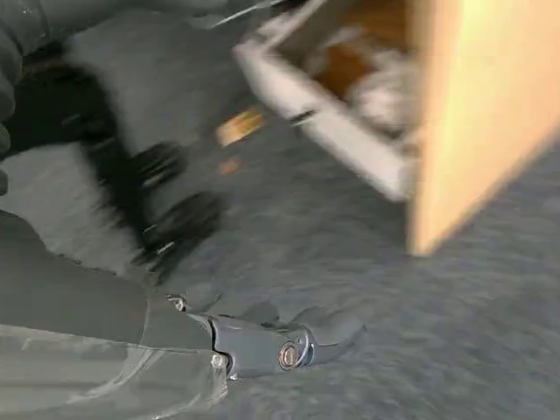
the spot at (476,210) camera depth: 79.9 centimetres.
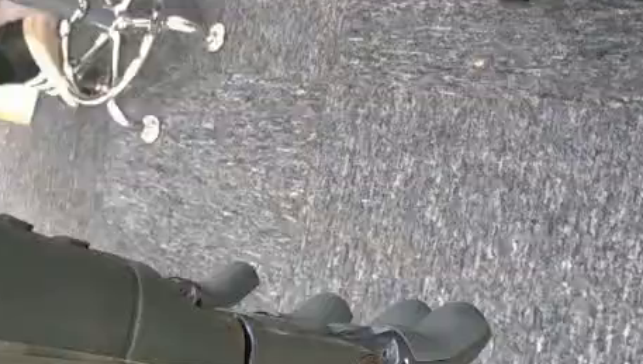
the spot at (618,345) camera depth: 70.2 centimetres.
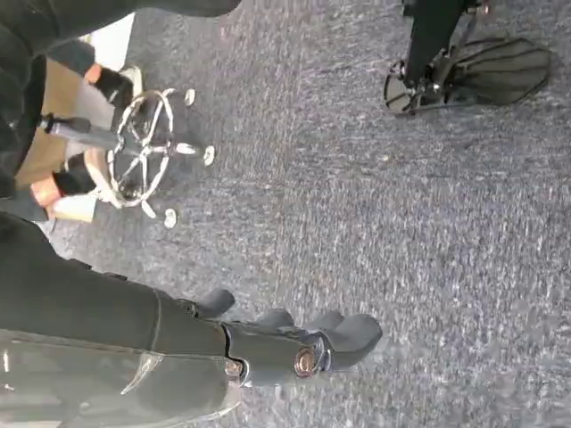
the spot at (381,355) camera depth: 77.1 centimetres.
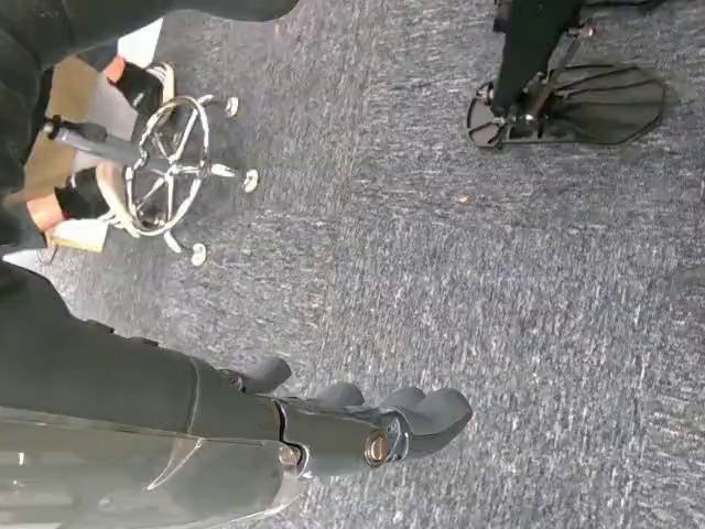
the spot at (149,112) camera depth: 153.3 centimetres.
